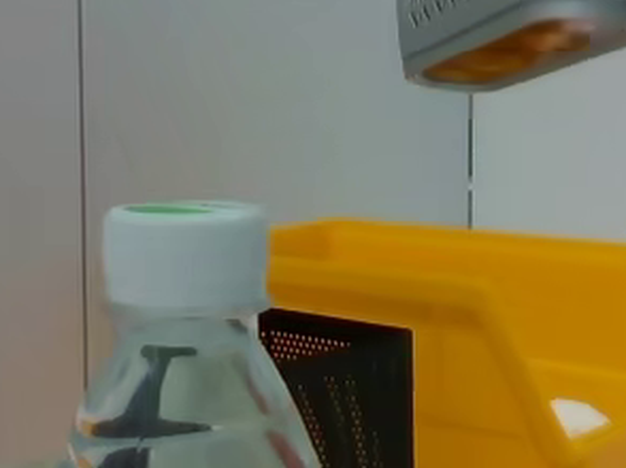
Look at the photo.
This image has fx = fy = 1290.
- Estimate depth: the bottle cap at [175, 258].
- Roughly 23.2 cm.
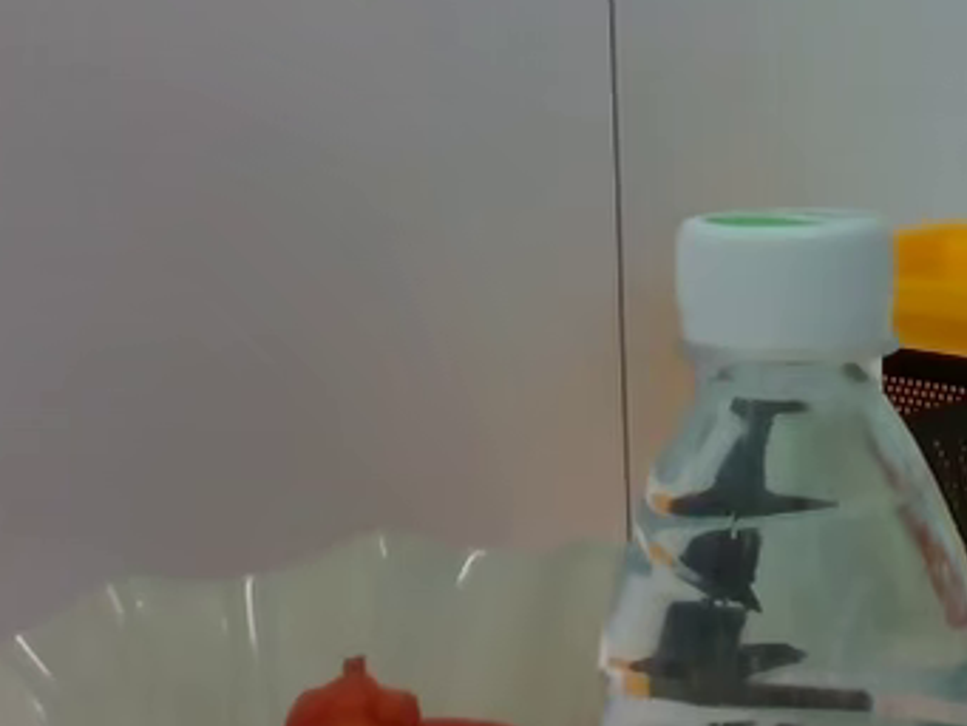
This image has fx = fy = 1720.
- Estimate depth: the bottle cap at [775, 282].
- Roughly 23.6 cm.
